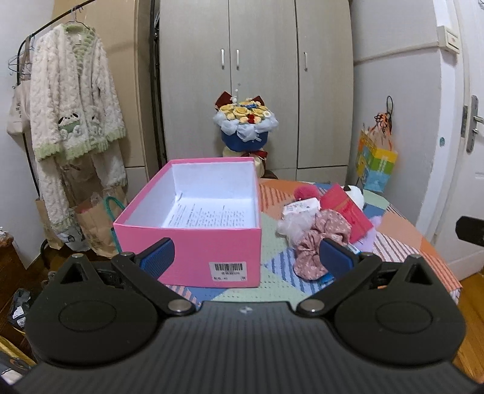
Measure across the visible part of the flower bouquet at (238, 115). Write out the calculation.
Real span ≈ 29.7 cm
Edge pixels: (221, 94), (263, 146)
Apparent span = √((263 - 221)² + (146 - 94)²) = 67 px
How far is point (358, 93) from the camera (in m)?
1.135
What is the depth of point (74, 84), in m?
0.717
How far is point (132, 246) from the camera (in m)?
0.286
